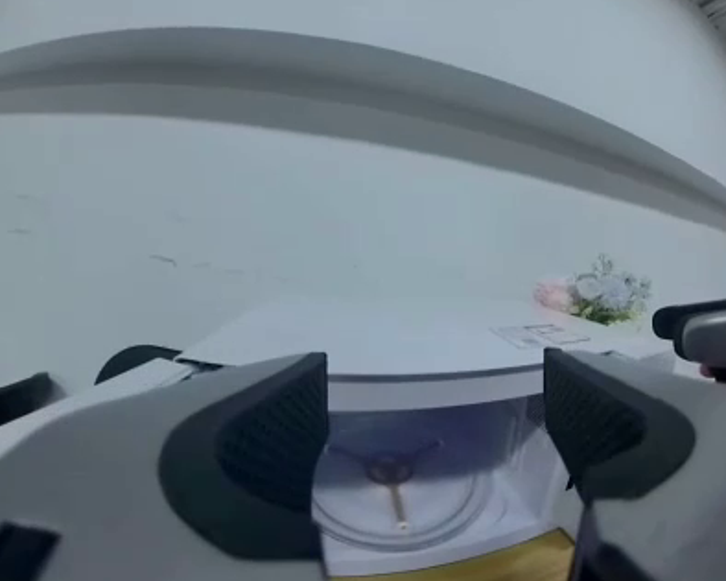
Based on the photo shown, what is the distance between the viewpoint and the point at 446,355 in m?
0.224

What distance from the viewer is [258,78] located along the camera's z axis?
1.856ft

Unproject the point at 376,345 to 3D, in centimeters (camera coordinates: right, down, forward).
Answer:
(1.1, 4.8, 24.8)

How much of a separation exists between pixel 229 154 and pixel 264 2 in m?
0.352

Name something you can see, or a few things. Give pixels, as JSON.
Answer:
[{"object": "round glass turntable plate", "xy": [400, 500]}]

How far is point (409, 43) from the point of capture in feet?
1.402

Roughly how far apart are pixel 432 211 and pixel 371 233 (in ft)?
0.519

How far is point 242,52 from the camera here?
0.493m

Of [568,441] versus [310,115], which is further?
[310,115]

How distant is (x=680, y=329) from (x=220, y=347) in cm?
30.3

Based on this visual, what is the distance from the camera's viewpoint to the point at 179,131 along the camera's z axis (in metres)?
0.582

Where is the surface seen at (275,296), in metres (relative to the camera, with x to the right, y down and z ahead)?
(-0.195, 0.016, 0.642)

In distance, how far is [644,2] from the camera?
37.5 cm

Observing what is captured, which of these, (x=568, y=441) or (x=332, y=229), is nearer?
(x=568, y=441)

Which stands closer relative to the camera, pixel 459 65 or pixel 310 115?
pixel 459 65

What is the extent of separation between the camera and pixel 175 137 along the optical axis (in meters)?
0.584

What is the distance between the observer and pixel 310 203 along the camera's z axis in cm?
62.1

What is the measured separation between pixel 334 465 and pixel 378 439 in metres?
0.080
